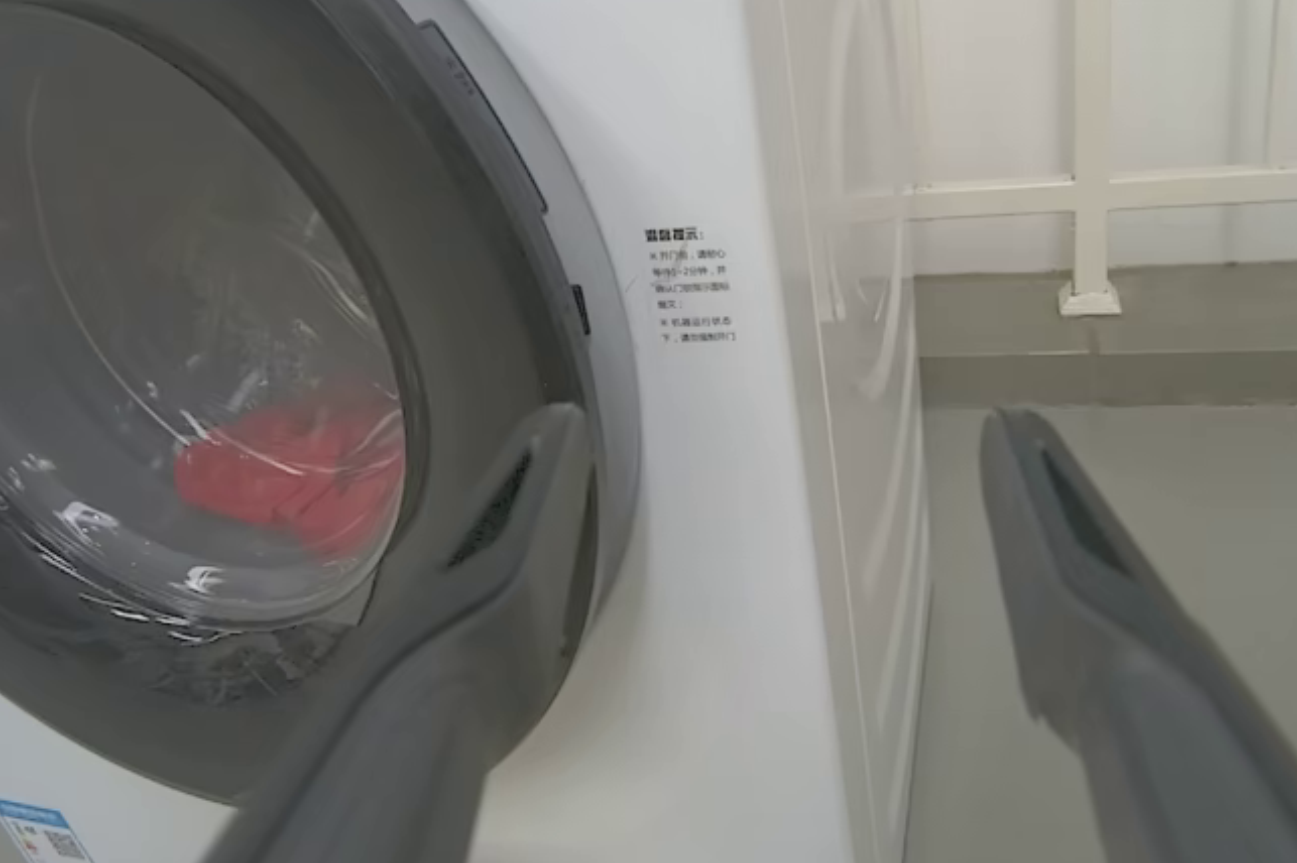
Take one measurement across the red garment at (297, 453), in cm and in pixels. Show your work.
Physical size ≈ 7.8 cm
Edges: (269, 526), (321, 394)
Size in pixels = √((321 − 269)² + (526 − 394)²) = 142 px
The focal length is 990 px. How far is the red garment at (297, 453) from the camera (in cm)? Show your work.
Depth = focal length × physical size / size in pixels = 990 × 7.8 / 142 = 54.4 cm
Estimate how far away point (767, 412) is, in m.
0.382
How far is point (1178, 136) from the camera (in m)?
1.288
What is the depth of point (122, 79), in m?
0.434
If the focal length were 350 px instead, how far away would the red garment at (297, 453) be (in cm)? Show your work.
Depth = focal length × physical size / size in pixels = 350 × 7.8 / 142 = 19.2 cm
